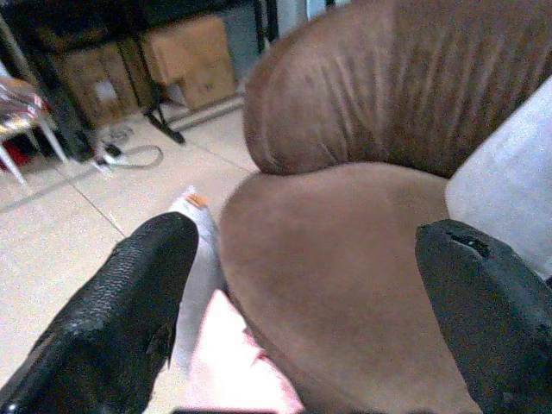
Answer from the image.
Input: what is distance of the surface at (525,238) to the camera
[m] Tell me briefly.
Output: Looks like 0.459 metres.
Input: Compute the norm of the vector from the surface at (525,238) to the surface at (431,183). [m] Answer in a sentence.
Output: That's roughly 0.306 metres.
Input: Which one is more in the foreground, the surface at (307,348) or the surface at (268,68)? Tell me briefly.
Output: the surface at (307,348)
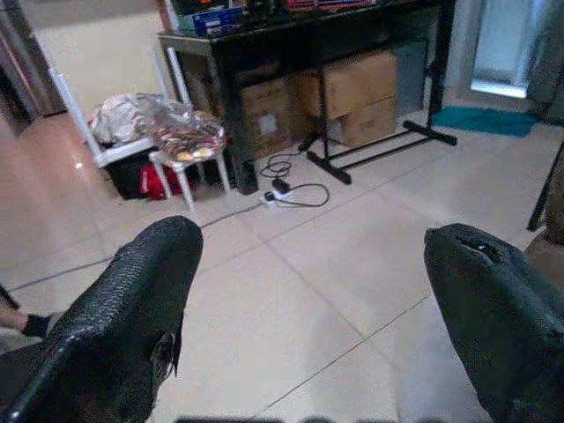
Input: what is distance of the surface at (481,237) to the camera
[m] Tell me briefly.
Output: Looks like 0.082 metres.
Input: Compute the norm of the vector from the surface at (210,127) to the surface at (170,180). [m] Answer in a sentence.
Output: That's roughly 0.375 metres.
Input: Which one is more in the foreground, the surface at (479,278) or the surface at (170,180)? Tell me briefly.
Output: the surface at (479,278)
